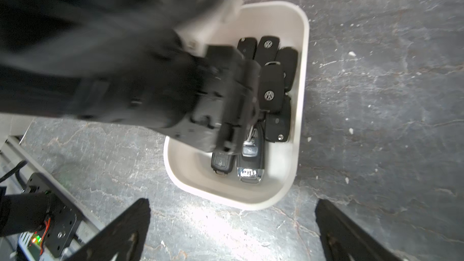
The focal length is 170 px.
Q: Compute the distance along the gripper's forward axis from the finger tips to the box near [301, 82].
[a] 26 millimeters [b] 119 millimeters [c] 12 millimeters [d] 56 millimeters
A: b
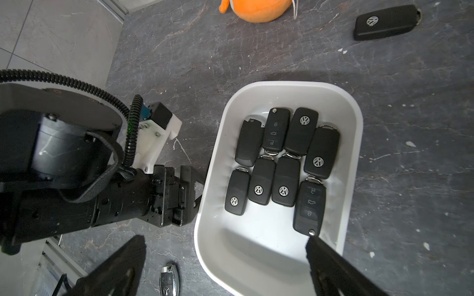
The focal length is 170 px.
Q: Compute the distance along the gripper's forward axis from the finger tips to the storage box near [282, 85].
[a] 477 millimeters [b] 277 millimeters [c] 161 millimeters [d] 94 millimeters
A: c
